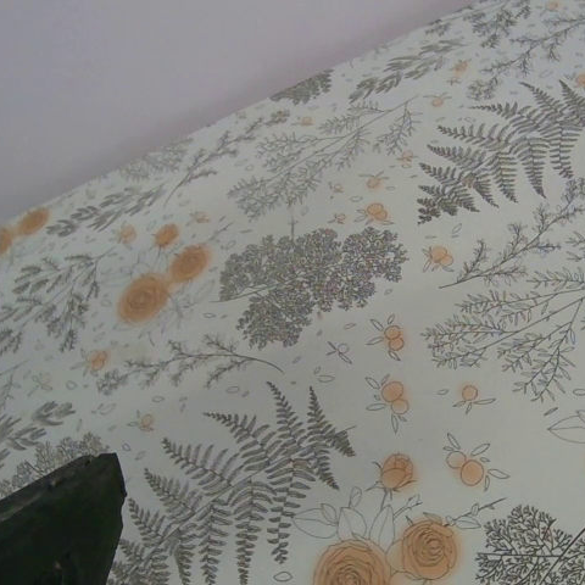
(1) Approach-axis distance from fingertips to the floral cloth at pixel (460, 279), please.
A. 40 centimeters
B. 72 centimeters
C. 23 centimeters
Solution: C. 23 centimeters
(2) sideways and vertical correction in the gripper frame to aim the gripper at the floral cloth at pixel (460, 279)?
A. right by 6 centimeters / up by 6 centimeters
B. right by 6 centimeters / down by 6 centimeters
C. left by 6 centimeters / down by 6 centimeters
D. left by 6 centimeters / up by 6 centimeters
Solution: B. right by 6 centimeters / down by 6 centimeters
